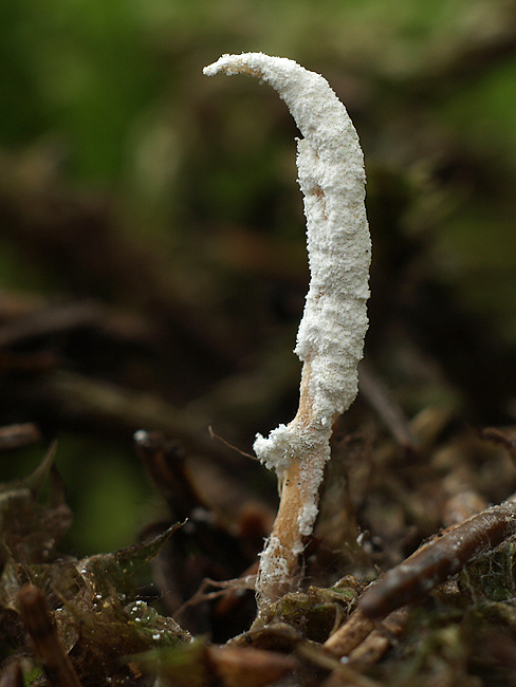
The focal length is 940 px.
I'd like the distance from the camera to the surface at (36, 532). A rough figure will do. 50 millimetres
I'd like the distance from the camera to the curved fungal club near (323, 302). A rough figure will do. 42 millimetres
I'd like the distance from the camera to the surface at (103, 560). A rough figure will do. 44 millimetres
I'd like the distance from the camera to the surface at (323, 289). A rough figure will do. 42 millimetres
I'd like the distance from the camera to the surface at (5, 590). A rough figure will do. 44 millimetres
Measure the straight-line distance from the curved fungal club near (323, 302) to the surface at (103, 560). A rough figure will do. 16 millimetres
